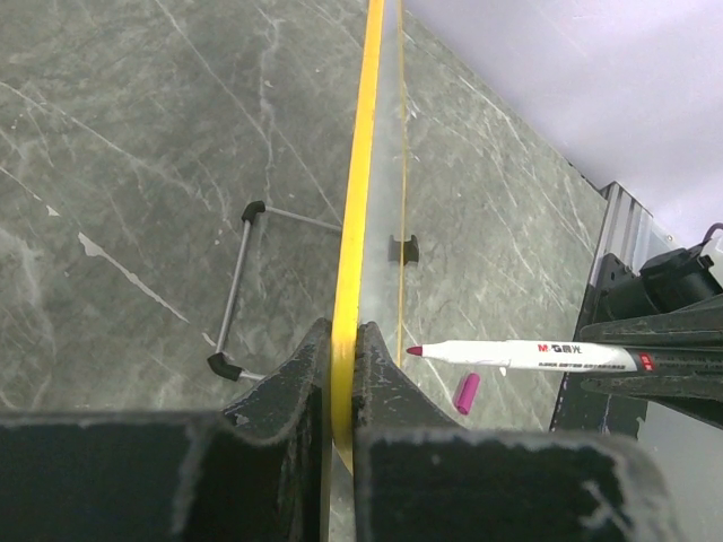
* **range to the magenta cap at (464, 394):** 455 mm
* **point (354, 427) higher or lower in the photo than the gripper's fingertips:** lower
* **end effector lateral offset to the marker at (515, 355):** 55 mm to the right
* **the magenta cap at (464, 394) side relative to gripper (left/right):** right
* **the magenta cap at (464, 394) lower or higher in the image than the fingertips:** lower
